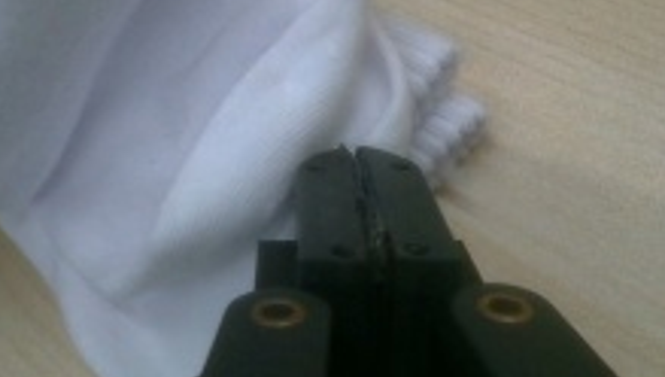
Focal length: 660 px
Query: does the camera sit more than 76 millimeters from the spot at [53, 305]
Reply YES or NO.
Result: YES
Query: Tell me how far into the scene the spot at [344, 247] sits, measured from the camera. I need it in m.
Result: Around 0.075 meters.
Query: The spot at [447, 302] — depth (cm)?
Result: It's roughly 6.8 centimeters from the lens.
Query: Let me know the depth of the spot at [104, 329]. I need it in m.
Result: It's about 0.108 meters away.
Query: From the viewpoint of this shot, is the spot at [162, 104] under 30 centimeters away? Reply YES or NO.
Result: YES
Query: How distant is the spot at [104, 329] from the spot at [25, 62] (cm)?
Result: ~4.6 centimeters
